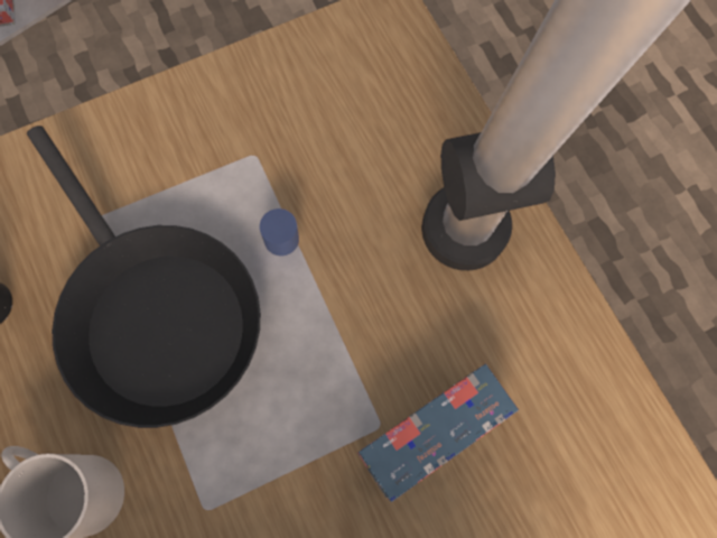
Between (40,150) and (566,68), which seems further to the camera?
(40,150)

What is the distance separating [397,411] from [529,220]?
0.996 feet

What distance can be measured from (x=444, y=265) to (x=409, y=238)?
0.186 ft

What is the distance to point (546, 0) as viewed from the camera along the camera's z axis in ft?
5.790

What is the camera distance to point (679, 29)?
68.89 inches

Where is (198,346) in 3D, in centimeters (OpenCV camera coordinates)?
(-19.4, 9.4, 78.7)

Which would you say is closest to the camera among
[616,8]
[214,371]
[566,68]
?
[616,8]

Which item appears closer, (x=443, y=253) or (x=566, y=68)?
(x=566, y=68)

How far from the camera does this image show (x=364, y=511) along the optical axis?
2.440 ft

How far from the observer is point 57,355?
2.426 feet

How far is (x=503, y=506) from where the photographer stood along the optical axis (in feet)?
2.459

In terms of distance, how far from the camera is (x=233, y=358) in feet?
2.573

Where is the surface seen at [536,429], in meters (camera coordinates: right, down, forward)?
(0.212, 0.192, 0.775)

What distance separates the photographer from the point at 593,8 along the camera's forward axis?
0.362m

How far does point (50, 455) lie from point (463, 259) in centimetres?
50.0

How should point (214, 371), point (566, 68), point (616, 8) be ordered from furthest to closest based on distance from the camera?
point (214, 371) > point (566, 68) > point (616, 8)

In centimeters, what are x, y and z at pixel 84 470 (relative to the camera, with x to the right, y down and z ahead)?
(-27.5, 20.2, 65.3)

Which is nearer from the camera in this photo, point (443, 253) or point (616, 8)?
point (616, 8)

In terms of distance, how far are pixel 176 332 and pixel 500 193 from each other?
42.1 centimetres

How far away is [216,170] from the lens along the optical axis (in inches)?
33.76

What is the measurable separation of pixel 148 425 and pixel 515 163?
0.481 meters

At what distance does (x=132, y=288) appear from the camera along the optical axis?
80.5 centimetres

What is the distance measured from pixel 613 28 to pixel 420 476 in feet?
1.548
